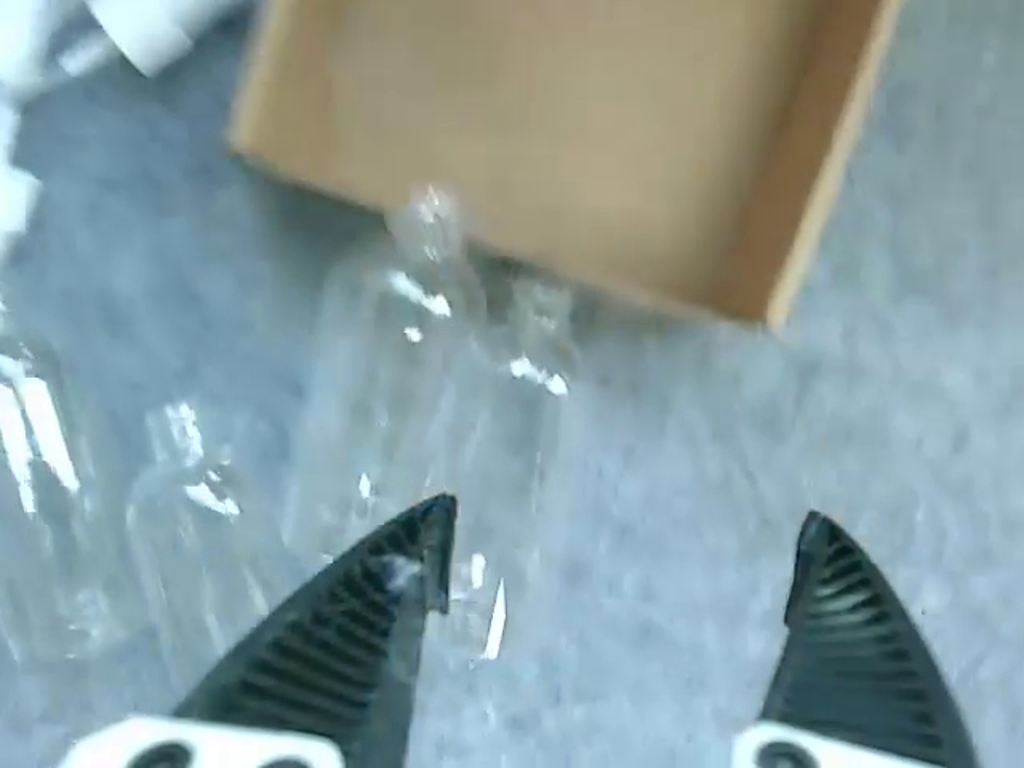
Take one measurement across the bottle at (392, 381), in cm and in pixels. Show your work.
True size: about 4.7 cm
Edge pixels: (316, 366), (460, 396)
Size in the image = sqrt((460 - 316)^2 + (396 - 366)^2) = 147 px
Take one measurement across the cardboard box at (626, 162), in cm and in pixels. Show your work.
True size: about 15.3 cm
Edge pixels: (260, 162), (845, 162)
Size in the image = 845 - 260 = 585 px
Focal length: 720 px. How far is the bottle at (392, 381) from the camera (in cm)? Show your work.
Distance from the camera = focal length * true size / size in the image = 720 * 4.7 / 147 = 23.0 cm
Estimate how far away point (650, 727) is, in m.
0.250
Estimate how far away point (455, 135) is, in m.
0.224
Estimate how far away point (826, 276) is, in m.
0.235
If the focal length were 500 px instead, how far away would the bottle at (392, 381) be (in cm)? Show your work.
Distance from the camera = focal length * true size / size in the image = 500 * 4.7 / 147 = 16.0 cm
